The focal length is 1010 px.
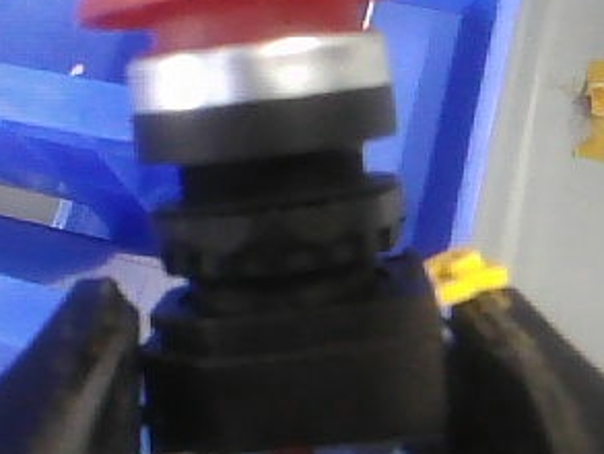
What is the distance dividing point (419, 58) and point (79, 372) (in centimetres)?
97.8

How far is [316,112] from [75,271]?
31.3 centimetres

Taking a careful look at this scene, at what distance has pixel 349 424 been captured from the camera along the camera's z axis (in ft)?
0.36

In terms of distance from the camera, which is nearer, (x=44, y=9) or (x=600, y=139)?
(x=44, y=9)

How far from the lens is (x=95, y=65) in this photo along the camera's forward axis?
0.44 meters

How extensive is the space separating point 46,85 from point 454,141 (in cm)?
76.6

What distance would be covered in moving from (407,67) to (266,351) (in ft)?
3.16

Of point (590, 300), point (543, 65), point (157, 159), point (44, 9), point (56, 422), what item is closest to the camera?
point (56, 422)

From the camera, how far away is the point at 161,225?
0.11 metres

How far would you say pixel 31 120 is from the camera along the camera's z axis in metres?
0.26

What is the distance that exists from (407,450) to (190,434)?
2.4 centimetres

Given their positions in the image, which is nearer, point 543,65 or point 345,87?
point 345,87

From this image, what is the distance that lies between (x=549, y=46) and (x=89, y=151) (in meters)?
1.08

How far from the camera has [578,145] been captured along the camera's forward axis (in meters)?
1.25

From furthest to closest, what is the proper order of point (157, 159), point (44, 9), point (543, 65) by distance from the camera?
point (543, 65), point (44, 9), point (157, 159)

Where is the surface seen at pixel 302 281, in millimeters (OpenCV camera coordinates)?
(0, 6, 112)

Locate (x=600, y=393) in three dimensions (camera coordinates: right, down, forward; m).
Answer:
(0.027, 0.015, 0.095)

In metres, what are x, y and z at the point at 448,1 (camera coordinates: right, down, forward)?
(0.153, -0.236, 1.042)

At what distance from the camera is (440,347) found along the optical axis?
0.370 feet

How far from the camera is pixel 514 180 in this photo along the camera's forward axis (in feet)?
4.06

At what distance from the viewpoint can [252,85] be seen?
0.341ft

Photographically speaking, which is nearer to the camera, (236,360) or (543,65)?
(236,360)

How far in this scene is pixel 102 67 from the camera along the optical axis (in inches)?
17.23
